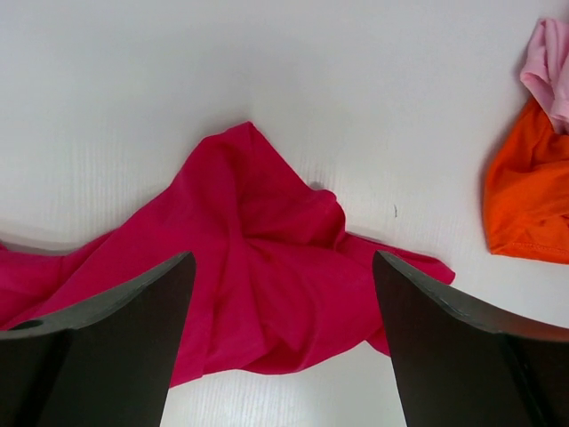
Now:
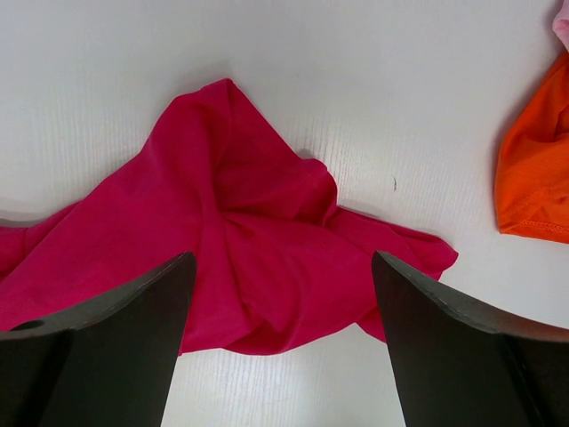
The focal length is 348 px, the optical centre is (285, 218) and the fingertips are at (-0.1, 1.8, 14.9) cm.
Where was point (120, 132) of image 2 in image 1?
[152, 168]
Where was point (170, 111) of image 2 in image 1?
[198, 150]
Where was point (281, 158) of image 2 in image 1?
[295, 190]
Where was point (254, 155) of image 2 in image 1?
[272, 187]
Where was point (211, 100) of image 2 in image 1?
[234, 140]
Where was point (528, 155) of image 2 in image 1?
[510, 183]
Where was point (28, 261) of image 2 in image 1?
[65, 287]
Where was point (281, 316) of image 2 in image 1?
[297, 335]
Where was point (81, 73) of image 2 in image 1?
[121, 118]
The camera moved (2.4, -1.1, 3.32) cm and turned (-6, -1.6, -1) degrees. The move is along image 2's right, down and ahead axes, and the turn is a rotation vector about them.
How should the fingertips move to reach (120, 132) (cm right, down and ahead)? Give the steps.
In image 1: (152, 168)
Lens distortion: small
Without the rotation = (152, 168) rotated by (6, 1.6, 1) degrees = (162, 129)
Disparity in x = 162 − 120 = 42 px
Pixels from centre = 162 − 285 = -123 px
Depth = (focal length × move right − pixels from centre × move ahead) / disparity = (348 × 2.4 − (-123) × 3.32) / 42 = (835.2 − (-408.36)) / 42 = 1243.56 / 42 = 29.6 cm
Right of the camera = (x − centre x) × depth / focal length = (120 − 285) × 29.6 / 348 = -14.0 cm
Down from the camera = (y − centre y) × depth / focal length = (132 − 218) × 29.6 / 348 = -7.3 cm
Offset = (right, down, depth) − fingertips = (-14.0, -7.3, 29.6) − (-0.1, 1.8, 14.9) = (-13.9, -9.1, 14.7) cm
Between the fingers? no
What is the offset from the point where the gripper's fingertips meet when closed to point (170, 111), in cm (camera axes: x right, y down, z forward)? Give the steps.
In image 1: (198, 150)
Lens distortion: small
Without the rotation = (198, 150) rotated by (6, 1.6, 1) degrees = (208, 110)
Disparity in x = 208 − 170 = 38 px
Pixels from centre = 208 − 285 = -77 px
Depth = (focal length × move right − pixels from centre × move ahead) / disparity = (348 × 2.4 − (-77) × 3.32) / 38 = (835.2 − (-255.64)) / 38 = 1090.84 / 38 = 28.7 cm
Right of the camera = (x − centre x) × depth / focal length = (170 − 285) × 28.7 / 348 = -9.5 cm
Down from the camera = (y − centre y) × depth / focal length = (111 − 218) × 28.7 / 348 = -8.8 cm
Offset = (right, down, depth) − fingertips = (-9.5, -8.8, 28.7) − (-0.1, 1.8, 14.9) = (-9.4, -10.6, 13.8) cm
Between the fingers? no
